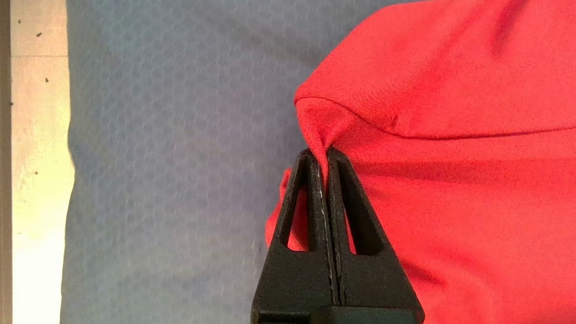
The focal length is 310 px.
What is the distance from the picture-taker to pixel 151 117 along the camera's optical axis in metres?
0.186

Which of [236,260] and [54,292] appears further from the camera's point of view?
[54,292]

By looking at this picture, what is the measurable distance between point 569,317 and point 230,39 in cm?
23.1

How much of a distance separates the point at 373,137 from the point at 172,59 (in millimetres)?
124

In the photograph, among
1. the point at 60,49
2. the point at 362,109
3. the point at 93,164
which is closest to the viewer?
the point at 362,109

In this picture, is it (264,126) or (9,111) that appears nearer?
(264,126)

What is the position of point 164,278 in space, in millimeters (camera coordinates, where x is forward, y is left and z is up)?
(188, 75, -71)

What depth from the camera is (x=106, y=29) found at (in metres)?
0.193

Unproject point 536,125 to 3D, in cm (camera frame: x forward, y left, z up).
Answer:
(14.9, -12.2, 1.8)

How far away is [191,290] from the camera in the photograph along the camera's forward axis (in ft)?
0.605

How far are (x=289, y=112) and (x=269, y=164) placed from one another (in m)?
0.031

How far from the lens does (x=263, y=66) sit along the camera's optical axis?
17.8cm

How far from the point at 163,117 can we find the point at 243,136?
0.164 ft

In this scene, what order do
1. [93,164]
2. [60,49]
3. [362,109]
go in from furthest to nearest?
1. [60,49]
2. [93,164]
3. [362,109]

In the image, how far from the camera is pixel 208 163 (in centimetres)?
18.0

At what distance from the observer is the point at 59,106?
0.838 metres

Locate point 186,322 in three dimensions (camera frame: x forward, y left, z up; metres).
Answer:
(0.189, 0.063, -0.099)

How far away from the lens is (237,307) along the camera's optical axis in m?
0.180

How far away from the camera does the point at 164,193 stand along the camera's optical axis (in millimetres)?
184

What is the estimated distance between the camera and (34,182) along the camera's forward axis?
2.798 feet

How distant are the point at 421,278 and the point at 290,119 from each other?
108mm

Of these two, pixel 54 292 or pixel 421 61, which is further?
pixel 54 292

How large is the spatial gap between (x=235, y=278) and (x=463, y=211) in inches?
5.05
